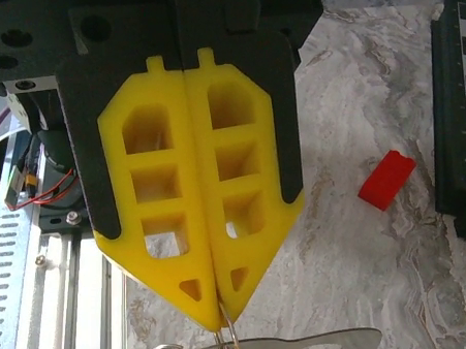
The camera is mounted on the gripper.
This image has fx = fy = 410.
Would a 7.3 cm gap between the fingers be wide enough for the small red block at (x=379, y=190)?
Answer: Yes
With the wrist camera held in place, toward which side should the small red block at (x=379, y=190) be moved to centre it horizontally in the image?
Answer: left
